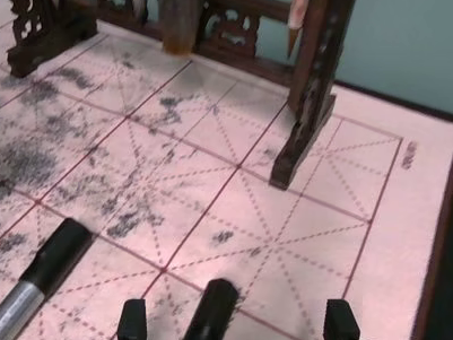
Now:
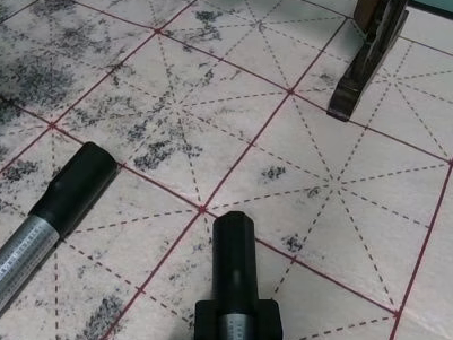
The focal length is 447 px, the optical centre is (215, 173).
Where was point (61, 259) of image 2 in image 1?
[46, 316]
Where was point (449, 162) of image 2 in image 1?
[368, 222]
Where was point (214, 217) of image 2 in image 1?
[173, 277]
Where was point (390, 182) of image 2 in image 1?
[319, 241]
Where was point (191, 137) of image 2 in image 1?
[155, 208]
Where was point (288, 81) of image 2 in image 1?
[237, 157]
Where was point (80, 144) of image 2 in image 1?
[62, 217]
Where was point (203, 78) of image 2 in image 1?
[166, 157]
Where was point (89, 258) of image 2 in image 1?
[69, 314]
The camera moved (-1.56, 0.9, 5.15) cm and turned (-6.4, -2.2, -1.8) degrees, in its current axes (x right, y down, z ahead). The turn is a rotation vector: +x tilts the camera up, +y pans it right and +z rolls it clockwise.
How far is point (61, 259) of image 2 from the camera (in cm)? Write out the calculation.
Same point in image 1: (46, 316)
Lens distortion: small
Corrected for the turn = (46, 316) rotated by (6.4, 2.2, 1.8) degrees = (66, 256)
Disparity in x = 66 - 61 = 5 px, too small to triangulate
Depth ≈ 20.0 cm
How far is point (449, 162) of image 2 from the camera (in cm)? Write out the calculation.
Same point in image 1: (368, 222)
Lens distortion: small
Corrected for the turn = (368, 222) rotated by (6.4, 2.2, 1.8) degrees = (386, 177)
Disparity in x = 386 - 449 = -63 px
Pixels from centre = 386 - 215 = 171 px
Depth = (focal length × move right - pixels from centre × move ahead) / disparity = (447 × (-1.56) - 171 × 5.15) / (-63) = (-697.32 - 880.65) / (-63) = -1577.97 / (-63) = 25.0 cm
